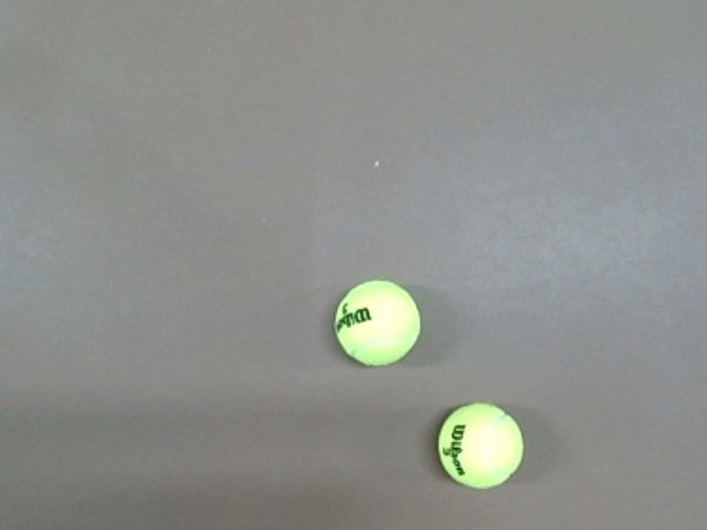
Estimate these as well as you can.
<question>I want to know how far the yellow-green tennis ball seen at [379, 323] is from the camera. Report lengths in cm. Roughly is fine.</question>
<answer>56 centimeters.</answer>
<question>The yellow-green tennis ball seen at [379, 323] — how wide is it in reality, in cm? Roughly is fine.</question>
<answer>6 centimeters.</answer>
